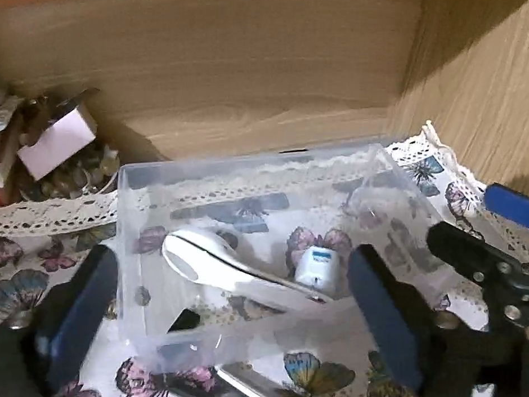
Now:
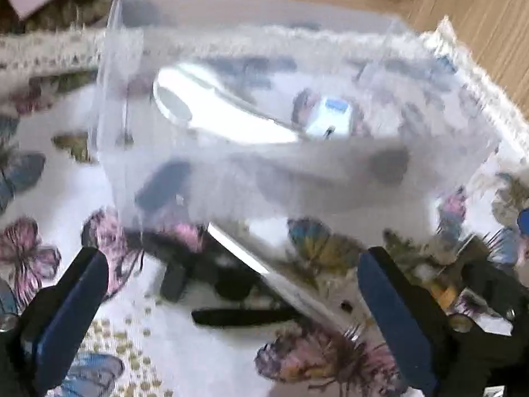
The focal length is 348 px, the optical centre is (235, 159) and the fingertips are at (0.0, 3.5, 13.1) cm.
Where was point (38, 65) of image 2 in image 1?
[58, 225]
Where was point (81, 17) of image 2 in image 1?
[91, 181]
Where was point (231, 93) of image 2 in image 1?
[229, 255]
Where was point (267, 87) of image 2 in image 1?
[263, 230]
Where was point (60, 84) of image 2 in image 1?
[79, 238]
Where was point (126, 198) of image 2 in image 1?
[149, 348]
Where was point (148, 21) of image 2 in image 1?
[152, 181]
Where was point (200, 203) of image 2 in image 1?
[210, 348]
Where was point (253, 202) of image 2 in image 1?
[254, 343]
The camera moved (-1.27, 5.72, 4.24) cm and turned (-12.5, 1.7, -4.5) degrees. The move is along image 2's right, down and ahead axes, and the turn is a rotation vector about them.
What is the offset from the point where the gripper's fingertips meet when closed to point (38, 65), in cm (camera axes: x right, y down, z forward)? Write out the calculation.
Match in image 1: (58, 225)
Lens distortion: too large to triangulate
Depth ≈ 22.8 cm
Right of the camera ≈ -15.1 cm
Down from the camera ≈ -7.1 cm
Offset = (right, down, depth) − fingertips = (-15.1, -7.1, 22.8) − (0.0, 3.5, 13.1) = (-15.1, -10.6, 9.7) cm
If I closed now, would that point be between the fingertips? no
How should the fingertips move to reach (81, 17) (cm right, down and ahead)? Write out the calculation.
Match in image 1: (91, 181)
Lens distortion: too large to triangulate
Depth ≈ 24.0 cm
Right of the camera ≈ -12.3 cm
Down from the camera ≈ -11.2 cm
Offset = (right, down, depth) − fingertips = (-12.3, -11.2, 24.0) − (0.0, 3.5, 13.1) = (-12.3, -14.7, 10.9) cm
If I closed now, would that point be between the fingertips? no
